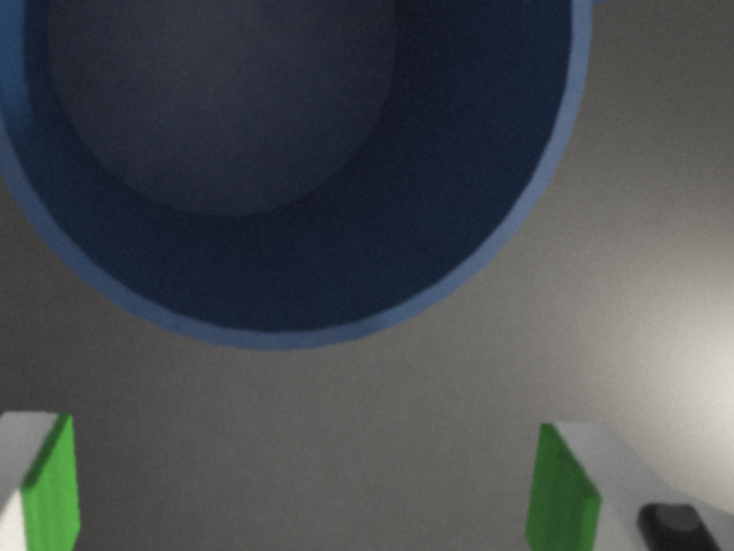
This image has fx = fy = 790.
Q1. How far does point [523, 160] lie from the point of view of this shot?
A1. About 13.3 centimetres

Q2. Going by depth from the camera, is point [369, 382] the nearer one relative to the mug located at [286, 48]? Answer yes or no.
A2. No

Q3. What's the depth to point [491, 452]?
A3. About 25.0 centimetres

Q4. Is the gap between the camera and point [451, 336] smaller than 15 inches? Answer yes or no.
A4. Yes

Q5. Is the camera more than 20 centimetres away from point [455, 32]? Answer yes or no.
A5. No

